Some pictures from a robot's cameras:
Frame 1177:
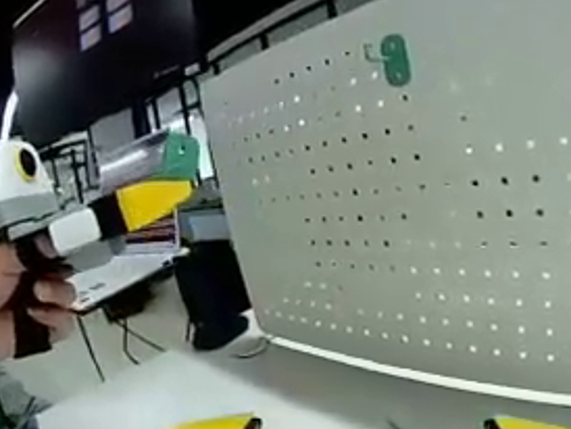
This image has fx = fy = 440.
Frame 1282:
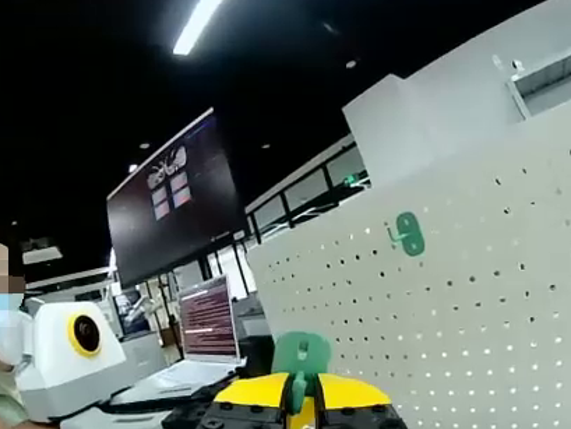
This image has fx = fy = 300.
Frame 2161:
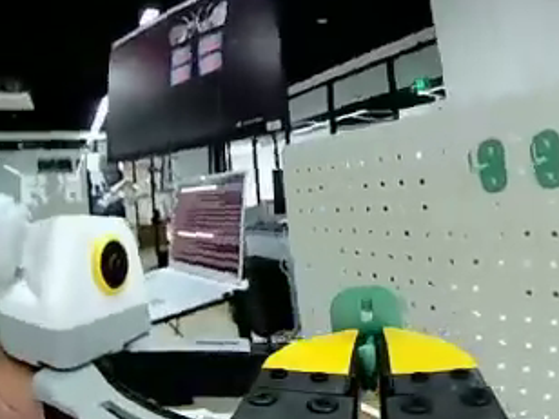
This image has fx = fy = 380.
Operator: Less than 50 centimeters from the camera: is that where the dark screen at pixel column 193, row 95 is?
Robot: No
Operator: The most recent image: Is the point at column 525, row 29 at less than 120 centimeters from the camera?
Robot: No
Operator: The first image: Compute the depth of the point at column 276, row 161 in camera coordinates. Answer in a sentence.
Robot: The camera is 50 centimeters from the point at column 276, row 161.
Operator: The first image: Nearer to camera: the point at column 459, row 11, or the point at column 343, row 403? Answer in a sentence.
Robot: The nearer one is the point at column 459, row 11.
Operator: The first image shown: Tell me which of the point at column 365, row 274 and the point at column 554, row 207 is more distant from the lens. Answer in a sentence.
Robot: The point at column 365, row 274, it's more distant.
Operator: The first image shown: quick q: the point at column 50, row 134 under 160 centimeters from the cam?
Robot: Yes
